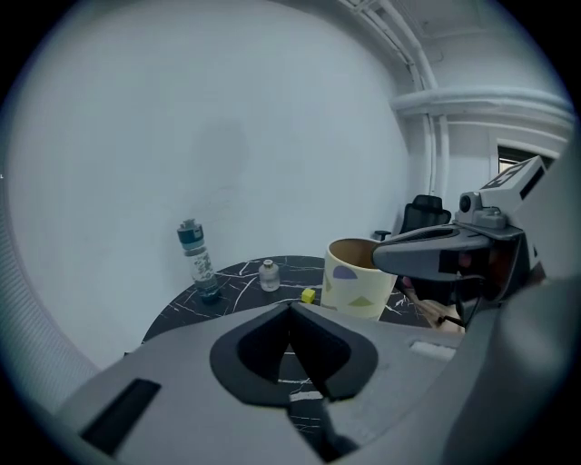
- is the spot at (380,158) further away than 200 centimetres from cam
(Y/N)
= N.
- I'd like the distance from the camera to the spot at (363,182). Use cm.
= 102.1
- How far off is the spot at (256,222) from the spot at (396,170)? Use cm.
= 160.2
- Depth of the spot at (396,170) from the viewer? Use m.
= 1.238
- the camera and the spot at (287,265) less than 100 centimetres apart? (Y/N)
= Y.
